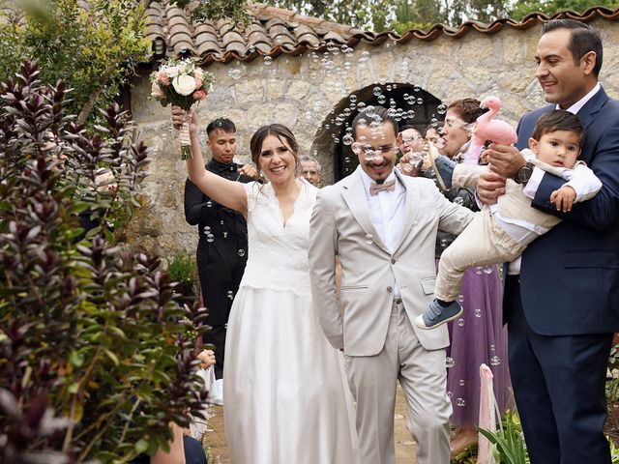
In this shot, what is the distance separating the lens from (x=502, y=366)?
5449mm

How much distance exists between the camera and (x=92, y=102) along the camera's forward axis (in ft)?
28.7

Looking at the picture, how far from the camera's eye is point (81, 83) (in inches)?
342

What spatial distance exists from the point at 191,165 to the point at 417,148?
1.51 m

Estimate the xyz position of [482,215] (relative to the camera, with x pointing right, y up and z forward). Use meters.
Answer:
(0.72, 0.07, 3.51)

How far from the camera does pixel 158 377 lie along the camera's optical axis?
6.07 feet

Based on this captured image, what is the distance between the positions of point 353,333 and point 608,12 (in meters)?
5.64

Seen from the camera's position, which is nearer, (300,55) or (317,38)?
(300,55)

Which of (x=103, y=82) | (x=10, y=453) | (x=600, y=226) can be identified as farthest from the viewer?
(x=103, y=82)

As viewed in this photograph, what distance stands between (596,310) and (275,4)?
27.2 meters

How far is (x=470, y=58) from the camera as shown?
358 inches

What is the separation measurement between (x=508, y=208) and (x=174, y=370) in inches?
73.6

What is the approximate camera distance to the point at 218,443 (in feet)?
19.0

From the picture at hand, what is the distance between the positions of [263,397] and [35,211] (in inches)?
114

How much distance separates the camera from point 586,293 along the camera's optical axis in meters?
3.25

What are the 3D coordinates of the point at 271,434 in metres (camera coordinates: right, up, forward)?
(-0.20, -1.08, 4.47)

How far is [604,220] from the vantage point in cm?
317

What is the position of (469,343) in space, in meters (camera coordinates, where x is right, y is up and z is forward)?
(1.01, -0.71, 5.32)

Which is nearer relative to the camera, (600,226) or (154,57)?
(600,226)

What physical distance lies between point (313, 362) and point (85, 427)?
272cm

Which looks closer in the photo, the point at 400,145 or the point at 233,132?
the point at 400,145

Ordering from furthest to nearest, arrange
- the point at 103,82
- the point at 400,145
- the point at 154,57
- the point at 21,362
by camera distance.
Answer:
the point at 154,57
the point at 103,82
the point at 400,145
the point at 21,362

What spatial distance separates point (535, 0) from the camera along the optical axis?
26312 millimetres
